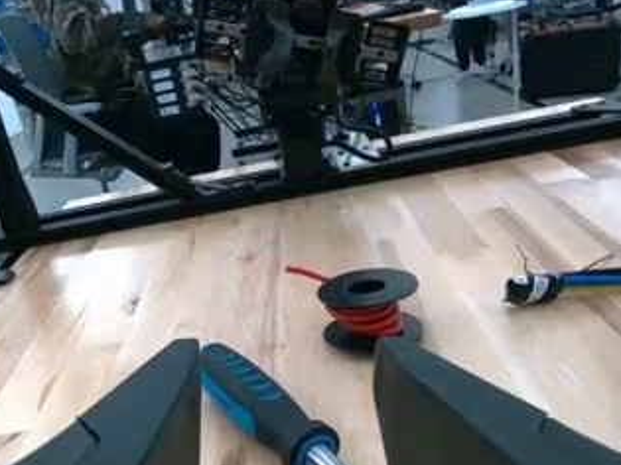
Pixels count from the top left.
Which has the larger distance to the camera, the spot at pixel (162, 64) or the spot at pixel (174, 265)? That would be the spot at pixel (162, 64).
I'm wondering how far the spot at pixel (162, 64) is from the spot at pixel (247, 371). Give it in cm. Close to 210.4 centimeters.
distance camera the spot at pixel (6, 282)
Give it in cm. Looks like 65.5 centimeters.
20 centimeters — is the spot at pixel (194, 424) closer than that to the camera? Return a boolean. true
Please tell me the depth of the spot at pixel (133, 312) as seen from the camera. Give it in cm. The spot at pixel (133, 312) sits about 54.2 centimeters away.
What's the z-distance of the spot at pixel (586, 272) from the camera, in cm? I'd estimate 45.9 centimeters.
Find the distance between the spot at pixel (247, 371) and the camera. Give it in cm. Maybe 37.1 centimeters.
